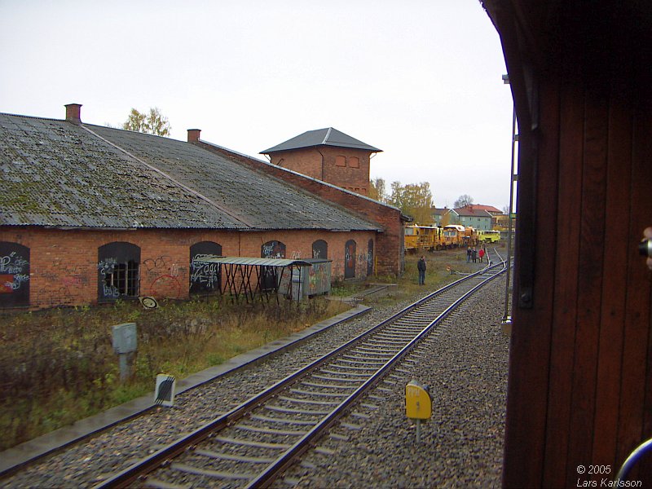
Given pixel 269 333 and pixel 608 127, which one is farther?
pixel 269 333

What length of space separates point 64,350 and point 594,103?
9.55m

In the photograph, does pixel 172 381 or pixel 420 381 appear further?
pixel 420 381

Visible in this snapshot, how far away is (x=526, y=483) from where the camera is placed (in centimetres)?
332

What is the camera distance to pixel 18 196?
1516cm

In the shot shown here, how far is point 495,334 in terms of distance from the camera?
13.3 meters

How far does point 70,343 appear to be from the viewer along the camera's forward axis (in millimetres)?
10758

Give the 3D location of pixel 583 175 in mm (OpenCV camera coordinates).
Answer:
(1638, -437, 3229)

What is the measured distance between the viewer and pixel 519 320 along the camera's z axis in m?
3.33

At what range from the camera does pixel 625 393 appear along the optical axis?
3.15 metres

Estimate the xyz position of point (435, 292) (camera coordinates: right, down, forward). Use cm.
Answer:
(467, 207, 2167)

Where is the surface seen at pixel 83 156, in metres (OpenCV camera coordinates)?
(-9.63, -3.51, 20.19)

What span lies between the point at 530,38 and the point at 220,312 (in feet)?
44.2

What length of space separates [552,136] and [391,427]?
4804 millimetres

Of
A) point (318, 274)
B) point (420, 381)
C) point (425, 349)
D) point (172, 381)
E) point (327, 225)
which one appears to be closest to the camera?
point (172, 381)

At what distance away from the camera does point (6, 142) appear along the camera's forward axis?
1848 centimetres

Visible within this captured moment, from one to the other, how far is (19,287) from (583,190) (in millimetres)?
14960

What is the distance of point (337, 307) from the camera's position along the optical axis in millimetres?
17406

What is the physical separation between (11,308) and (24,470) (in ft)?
32.5

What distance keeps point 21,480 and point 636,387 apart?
231 inches

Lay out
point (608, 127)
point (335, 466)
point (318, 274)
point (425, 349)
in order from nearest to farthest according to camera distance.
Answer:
point (608, 127) < point (335, 466) < point (425, 349) < point (318, 274)

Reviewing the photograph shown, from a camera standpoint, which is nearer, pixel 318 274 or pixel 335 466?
pixel 335 466

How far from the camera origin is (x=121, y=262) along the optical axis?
1619 centimetres
